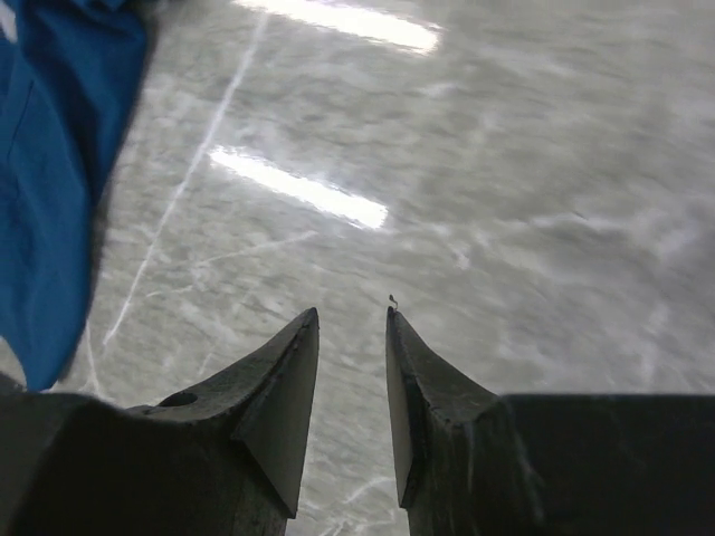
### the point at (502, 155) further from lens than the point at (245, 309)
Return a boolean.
false

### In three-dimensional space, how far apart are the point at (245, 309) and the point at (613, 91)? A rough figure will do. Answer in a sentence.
The segment joining the point at (245, 309) and the point at (613, 91) has a length of 0.23 m.

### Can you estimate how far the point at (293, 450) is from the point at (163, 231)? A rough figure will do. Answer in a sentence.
In the real scene, the point at (163, 231) and the point at (293, 450) are separated by 0.23 m, point to point.

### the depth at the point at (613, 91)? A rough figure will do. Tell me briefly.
The point at (613, 91) is at a depth of 0.18 m.

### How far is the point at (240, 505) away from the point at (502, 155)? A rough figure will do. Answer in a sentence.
The point at (240, 505) and the point at (502, 155) are 0.18 m apart.

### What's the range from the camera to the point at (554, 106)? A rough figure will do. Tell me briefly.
The depth of the point at (554, 106) is 0.19 m.

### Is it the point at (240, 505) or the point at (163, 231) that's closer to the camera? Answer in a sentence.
Comparing the point at (240, 505) with the point at (163, 231), the nearer to the camera is the point at (240, 505).

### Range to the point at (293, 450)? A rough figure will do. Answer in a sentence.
Looking through the camera, the point at (293, 450) is about 0.10 m away.

